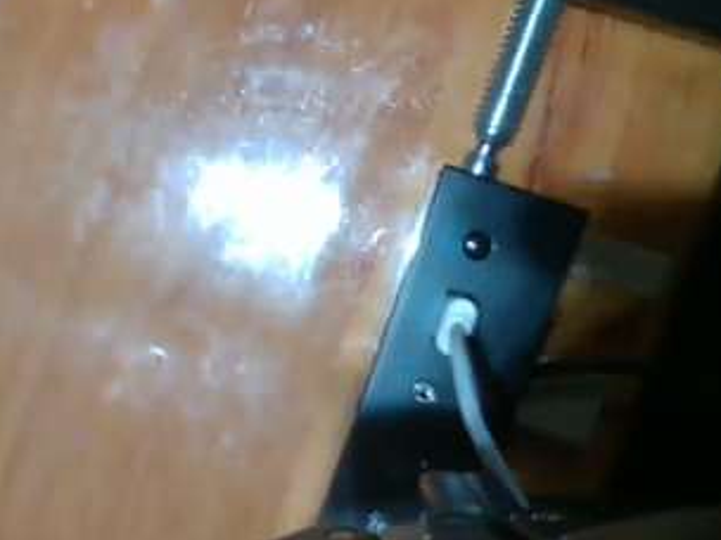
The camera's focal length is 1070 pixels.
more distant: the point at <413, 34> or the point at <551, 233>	The point at <413, 34>
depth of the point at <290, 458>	39.0 centimeters
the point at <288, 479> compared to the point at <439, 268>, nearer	The point at <439, 268>
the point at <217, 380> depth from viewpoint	39.0 centimeters
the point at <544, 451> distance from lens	38.4 centimeters
